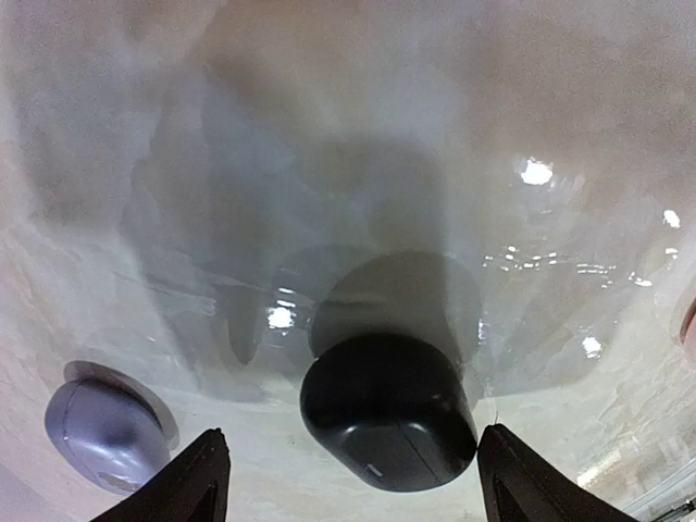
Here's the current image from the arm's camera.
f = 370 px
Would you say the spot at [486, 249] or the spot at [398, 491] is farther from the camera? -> the spot at [398, 491]
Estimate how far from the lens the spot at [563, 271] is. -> approx. 7.9 cm
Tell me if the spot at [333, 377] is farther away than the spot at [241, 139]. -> yes
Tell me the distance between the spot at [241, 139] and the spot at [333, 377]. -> approx. 5.5 cm
